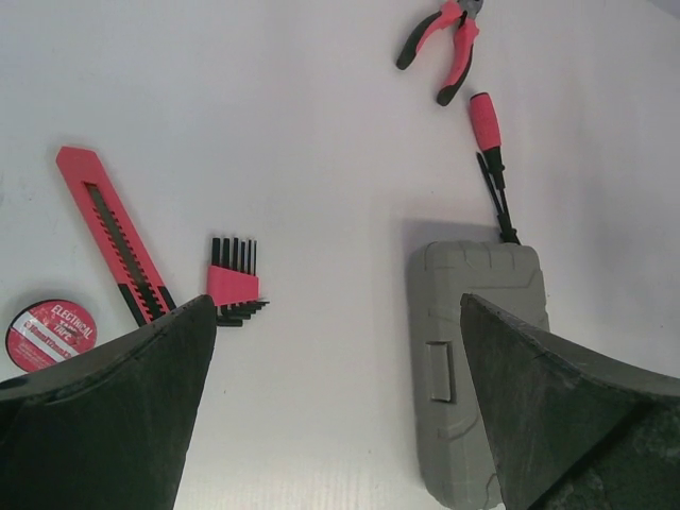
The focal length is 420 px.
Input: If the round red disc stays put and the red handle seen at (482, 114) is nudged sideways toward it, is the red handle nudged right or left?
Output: left
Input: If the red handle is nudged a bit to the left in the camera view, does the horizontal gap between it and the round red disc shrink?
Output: yes
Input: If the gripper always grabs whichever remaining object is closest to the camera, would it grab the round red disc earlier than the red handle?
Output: yes
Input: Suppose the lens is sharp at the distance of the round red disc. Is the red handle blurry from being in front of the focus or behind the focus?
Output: behind the focus
